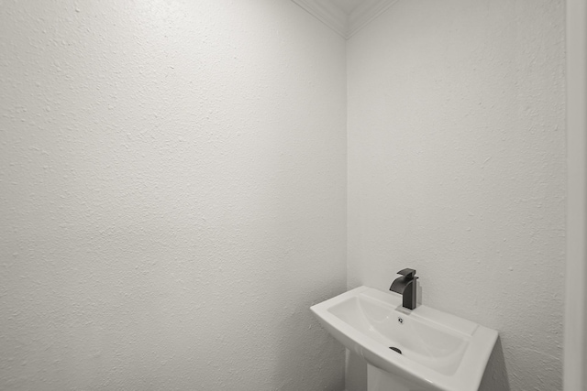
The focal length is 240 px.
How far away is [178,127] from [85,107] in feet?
0.78

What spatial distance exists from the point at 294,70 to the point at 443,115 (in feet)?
2.22

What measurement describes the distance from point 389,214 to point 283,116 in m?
0.68

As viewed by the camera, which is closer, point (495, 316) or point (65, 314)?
point (65, 314)

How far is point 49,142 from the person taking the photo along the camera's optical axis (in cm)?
62

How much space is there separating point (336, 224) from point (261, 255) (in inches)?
18.4

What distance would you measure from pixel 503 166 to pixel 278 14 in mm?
1094

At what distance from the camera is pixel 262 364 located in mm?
1003

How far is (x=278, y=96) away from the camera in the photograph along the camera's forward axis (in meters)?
1.06

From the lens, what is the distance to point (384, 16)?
1.17 m

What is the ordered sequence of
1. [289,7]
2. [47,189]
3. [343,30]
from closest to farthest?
[47,189] → [289,7] → [343,30]

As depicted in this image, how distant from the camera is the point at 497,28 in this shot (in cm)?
82

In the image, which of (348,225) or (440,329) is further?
(348,225)

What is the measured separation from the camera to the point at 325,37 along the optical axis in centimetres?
124

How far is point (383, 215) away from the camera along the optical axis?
115cm

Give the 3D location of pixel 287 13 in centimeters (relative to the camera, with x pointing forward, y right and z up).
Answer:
(110, -3, 84)

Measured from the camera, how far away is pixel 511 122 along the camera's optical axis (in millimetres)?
795

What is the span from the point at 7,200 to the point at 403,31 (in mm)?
1515

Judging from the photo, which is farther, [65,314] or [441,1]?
[441,1]

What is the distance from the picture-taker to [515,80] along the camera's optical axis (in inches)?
30.9

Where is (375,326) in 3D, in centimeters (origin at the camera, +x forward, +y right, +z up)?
(103, 36, -57)

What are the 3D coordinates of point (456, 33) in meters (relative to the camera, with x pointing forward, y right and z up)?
(0.92, 0.64, 0.63)

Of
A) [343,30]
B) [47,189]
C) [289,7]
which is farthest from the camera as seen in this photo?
[343,30]
